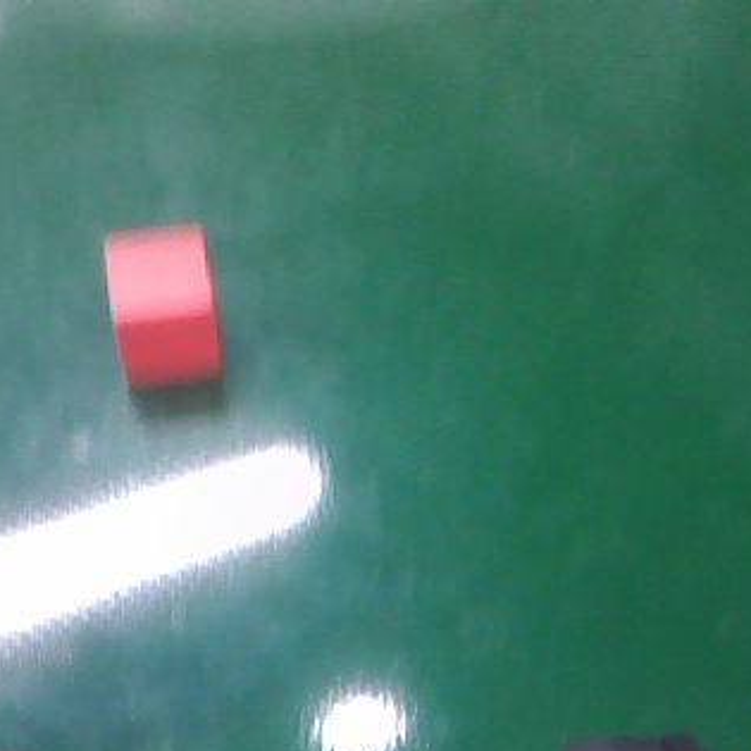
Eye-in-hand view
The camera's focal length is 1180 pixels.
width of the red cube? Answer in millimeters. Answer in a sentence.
The width across the red cube works out to 34 mm.
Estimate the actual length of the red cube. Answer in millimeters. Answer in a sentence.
At full length, the red cube measures close to 53 mm.
